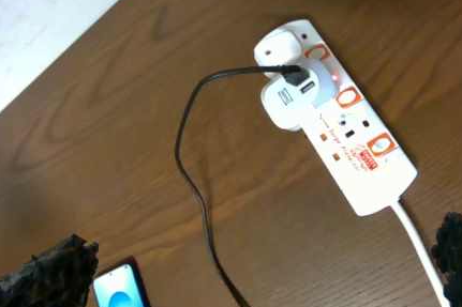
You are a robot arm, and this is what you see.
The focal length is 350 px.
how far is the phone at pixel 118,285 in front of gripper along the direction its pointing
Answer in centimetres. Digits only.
24.3

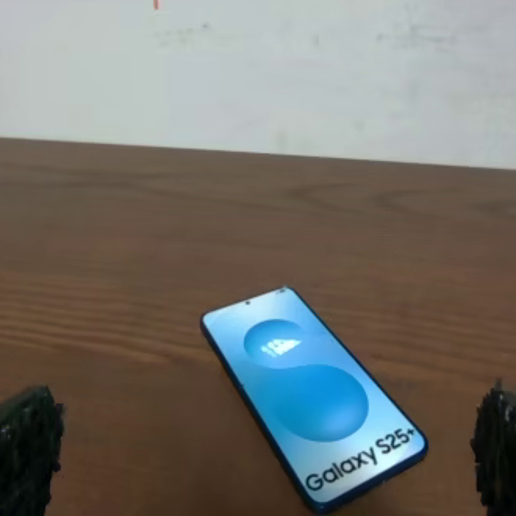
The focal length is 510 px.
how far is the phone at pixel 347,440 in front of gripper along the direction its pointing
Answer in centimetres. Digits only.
12.4

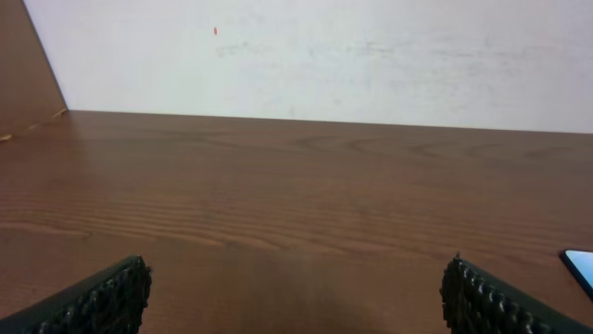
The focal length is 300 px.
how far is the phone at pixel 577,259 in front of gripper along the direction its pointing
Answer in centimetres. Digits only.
16.2

